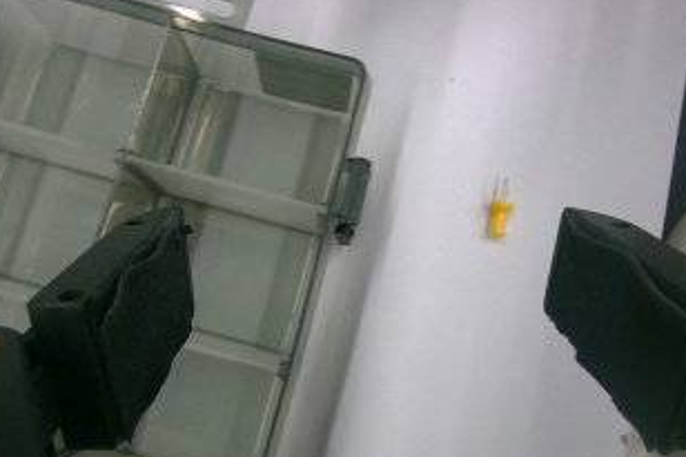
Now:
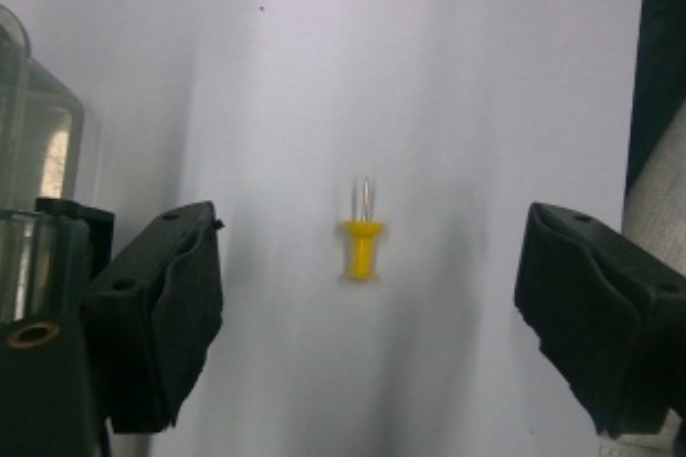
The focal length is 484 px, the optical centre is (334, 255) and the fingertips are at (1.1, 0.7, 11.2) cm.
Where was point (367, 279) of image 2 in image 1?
[500, 236]
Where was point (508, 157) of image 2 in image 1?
[590, 173]
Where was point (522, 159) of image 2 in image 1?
[599, 175]
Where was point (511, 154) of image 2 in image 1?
[592, 172]
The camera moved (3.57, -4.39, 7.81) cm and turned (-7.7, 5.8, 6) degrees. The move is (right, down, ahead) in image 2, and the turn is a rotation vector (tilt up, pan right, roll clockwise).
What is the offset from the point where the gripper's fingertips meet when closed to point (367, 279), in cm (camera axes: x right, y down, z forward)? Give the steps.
Same point in image 1: (500, 236)
Lens distortion: small
Corrected for the turn = (500, 236) rotated by (7.7, -5.8, -6) degrees = (443, 157)
Disparity in y = 157 - 279 = -122 px
Pixels from centre = 157 - 255 = -98 px
Depth = (focal length × move down - pixels from centre × move ahead) / disparity = (484 × (-4.39) - (-98) × 7.81) / (-122) = (-2124.76 - (-765.38)) / (-122) = -1359.38 / (-122) = 11.1 cm
Right of the camera = (x - centre x) × depth / focal length = (367 - 334) × 11.1 / 484 = 0.8 cm
Down from the camera = (y - centre y) × depth / focal length = (279 - 255) × 11.1 / 484 = 0.6 cm
Offset = (right, down, depth) - fingertips = (0.8, 0.6, 11.1) - (1.1, 0.7, 11.2) = (-0.3, -0.1, -0.1) cm
Would closing now pinch that exact spot? yes
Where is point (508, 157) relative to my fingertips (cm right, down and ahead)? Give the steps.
Same point in image 1: (590, 173)
Lens distortion: small
Corrected for the turn = (590, 173) rotated by (7.7, -5.8, -6) degrees = (525, 86)
Disparity in y = 86 - 157 = -71 px
Pixels from centre = 86 - 255 = -169 px
Depth = (focal length × move down - pixels from centre × move ahead) / disparity = (484 × (-4.39) - (-169) × 7.81) / (-71) = (-2124.76 - (-1319.89)) / (-71) = -804.87 / (-71) = 11.3 cm
Right of the camera = (x - centre x) × depth / focal length = (508 - 334) × 11.3 / 484 = 4.1 cm
Down from the camera = (y - centre y) × depth / focal length = (157 - 255) × 11.3 / 484 = -2.3 cm
Offset = (right, down, depth) - fingertips = (4.1, -2.3, 11.3) - (1.1, 0.7, 11.2) = (3.0, -3.0, 0.1) cm
Would closing now pinch that exact spot? no
